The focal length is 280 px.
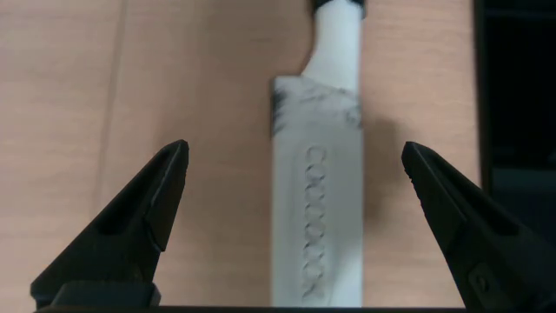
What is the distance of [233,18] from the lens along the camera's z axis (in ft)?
0.588

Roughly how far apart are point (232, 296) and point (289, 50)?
145mm

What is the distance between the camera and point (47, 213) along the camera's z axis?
0.506ft

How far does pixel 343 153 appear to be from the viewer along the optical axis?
0.495 feet

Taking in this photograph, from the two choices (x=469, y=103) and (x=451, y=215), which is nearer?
(x=451, y=215)

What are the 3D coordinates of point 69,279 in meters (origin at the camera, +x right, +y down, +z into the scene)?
(-0.046, 0.027, 0.063)

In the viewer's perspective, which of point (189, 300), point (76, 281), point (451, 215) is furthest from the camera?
point (189, 300)

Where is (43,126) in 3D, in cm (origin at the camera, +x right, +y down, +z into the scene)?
(-13.4, -1.8, 16.3)

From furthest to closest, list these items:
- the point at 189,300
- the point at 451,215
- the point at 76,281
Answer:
the point at 189,300, the point at 451,215, the point at 76,281

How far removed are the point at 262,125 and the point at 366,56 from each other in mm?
77

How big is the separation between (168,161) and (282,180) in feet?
0.213

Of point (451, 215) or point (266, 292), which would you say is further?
point (266, 292)

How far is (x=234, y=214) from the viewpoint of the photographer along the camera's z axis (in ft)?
0.513

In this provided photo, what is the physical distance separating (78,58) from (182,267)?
13.9cm

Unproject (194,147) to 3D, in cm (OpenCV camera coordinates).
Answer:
(-4.7, -0.5, 16.3)

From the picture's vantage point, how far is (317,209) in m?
0.146

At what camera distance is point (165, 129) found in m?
0.164

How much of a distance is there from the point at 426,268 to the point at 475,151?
7.4 cm

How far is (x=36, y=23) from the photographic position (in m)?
0.174

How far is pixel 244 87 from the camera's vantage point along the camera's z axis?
0.560 feet

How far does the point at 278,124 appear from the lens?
151 mm

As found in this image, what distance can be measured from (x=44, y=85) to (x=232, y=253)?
0.148 meters
